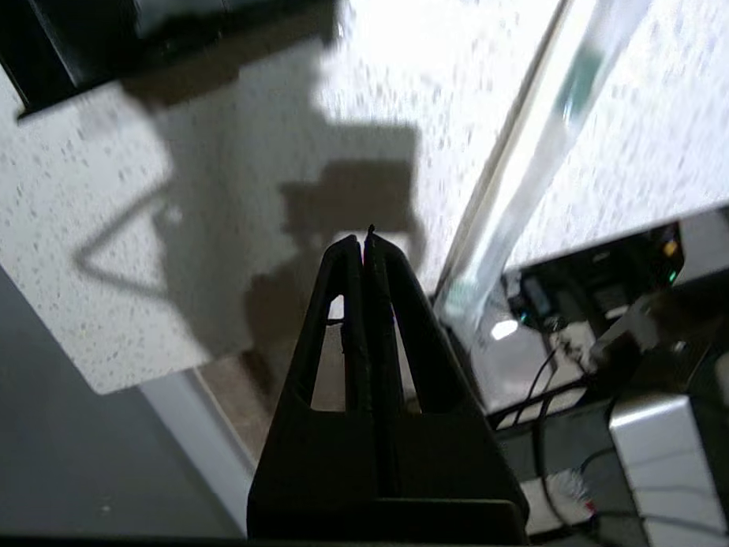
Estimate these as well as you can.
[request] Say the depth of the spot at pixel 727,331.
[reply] About 14.6 in.
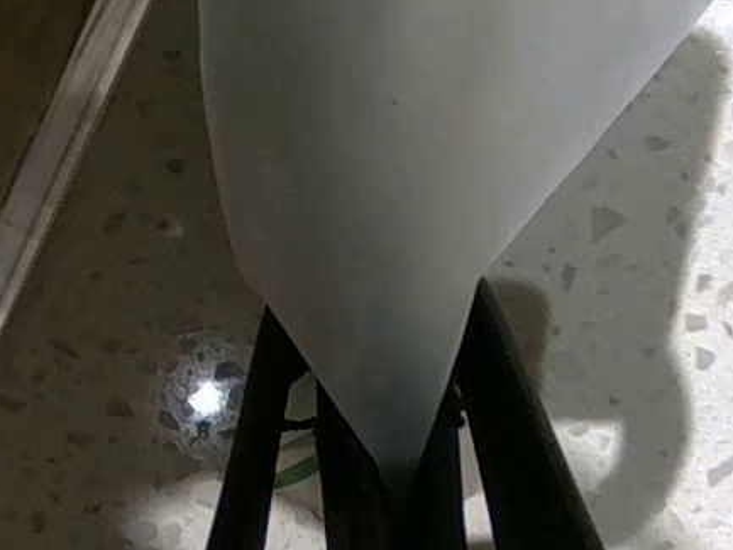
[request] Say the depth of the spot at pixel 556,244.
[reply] About 5.6 in.
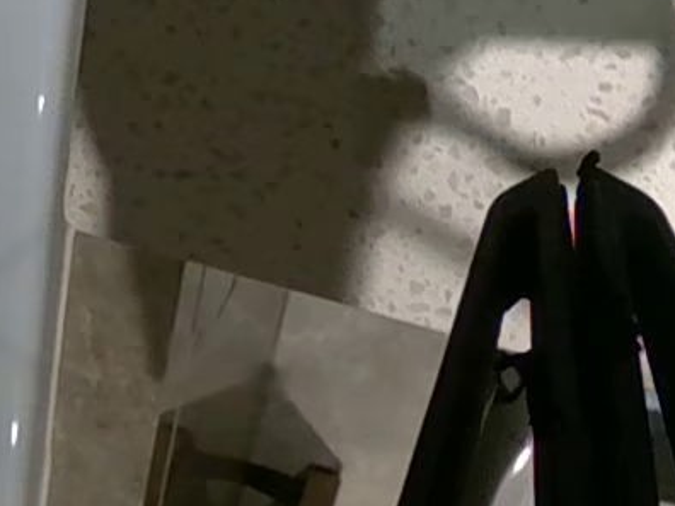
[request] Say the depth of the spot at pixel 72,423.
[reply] About 26.9 in.
